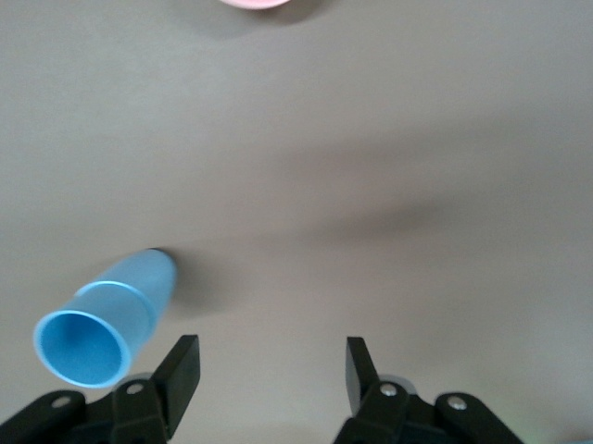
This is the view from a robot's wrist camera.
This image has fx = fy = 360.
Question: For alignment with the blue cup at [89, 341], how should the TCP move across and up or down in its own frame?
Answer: left by 18.0 cm / down by 6.8 cm

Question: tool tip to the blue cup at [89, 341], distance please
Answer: 24.9 cm

